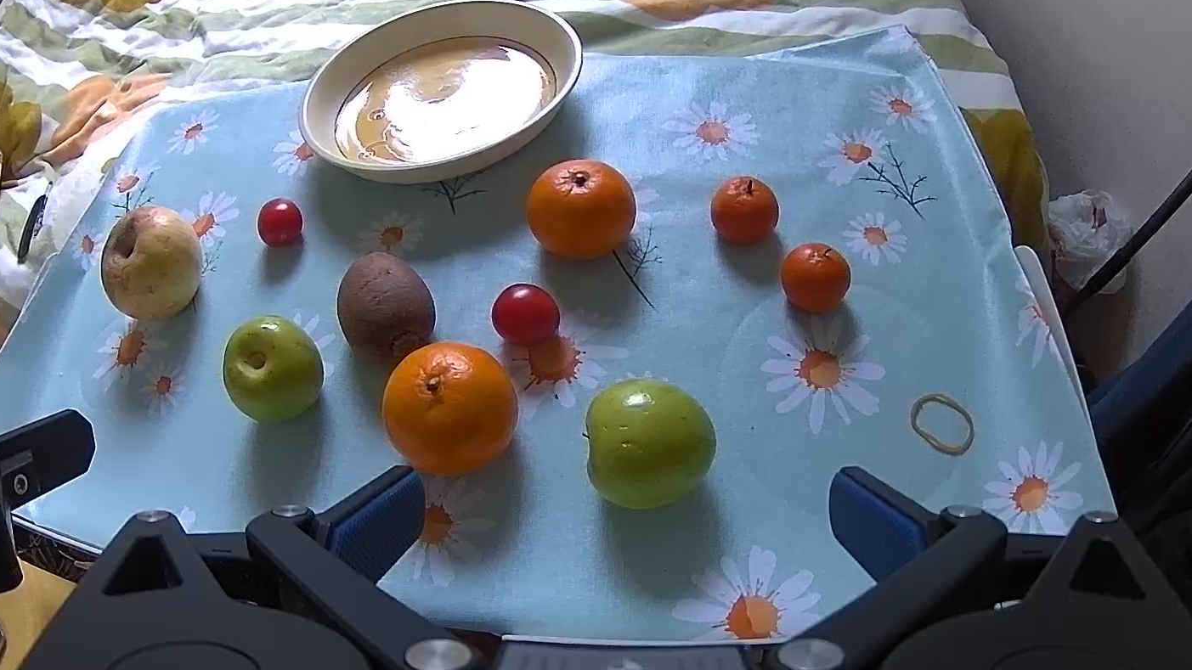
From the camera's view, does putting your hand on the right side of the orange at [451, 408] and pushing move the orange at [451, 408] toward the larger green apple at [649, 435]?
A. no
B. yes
A
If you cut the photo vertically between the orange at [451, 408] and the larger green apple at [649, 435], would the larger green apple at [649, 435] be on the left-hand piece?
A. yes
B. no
B
